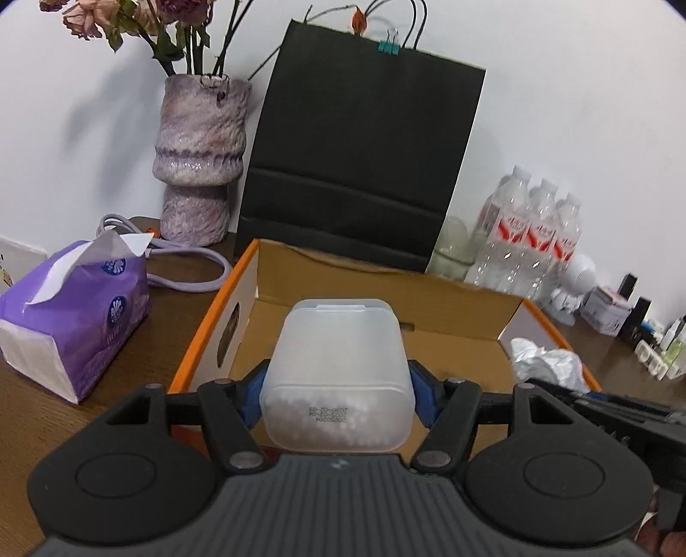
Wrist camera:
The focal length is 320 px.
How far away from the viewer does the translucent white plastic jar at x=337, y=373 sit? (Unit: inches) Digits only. 4.5
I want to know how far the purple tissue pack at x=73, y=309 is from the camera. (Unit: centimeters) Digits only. 16.2
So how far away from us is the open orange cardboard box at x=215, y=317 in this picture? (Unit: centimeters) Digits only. 19.7
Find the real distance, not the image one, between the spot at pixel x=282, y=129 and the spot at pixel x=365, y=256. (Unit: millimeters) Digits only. 191
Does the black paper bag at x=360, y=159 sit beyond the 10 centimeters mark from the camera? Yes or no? Yes.
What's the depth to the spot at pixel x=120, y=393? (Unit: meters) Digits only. 0.194
